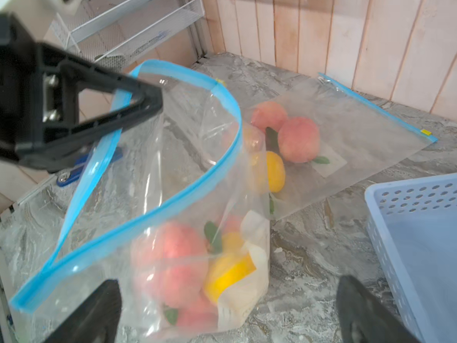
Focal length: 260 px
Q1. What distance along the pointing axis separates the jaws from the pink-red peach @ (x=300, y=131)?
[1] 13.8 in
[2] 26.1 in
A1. 1

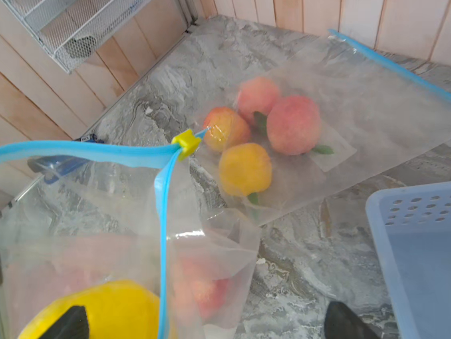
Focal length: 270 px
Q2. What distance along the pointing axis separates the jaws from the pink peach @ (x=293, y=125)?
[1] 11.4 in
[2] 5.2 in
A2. 1

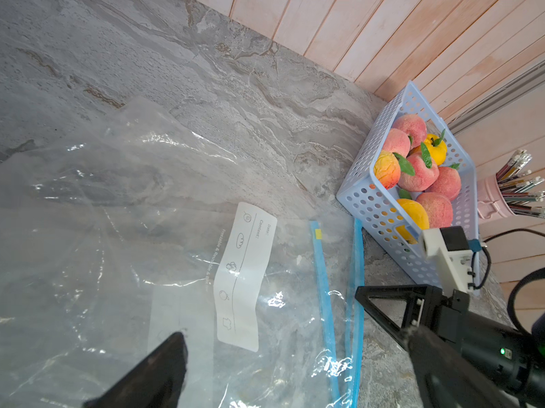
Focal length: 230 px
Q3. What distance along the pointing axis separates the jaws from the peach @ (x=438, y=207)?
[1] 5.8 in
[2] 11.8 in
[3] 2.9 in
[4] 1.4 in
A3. 2

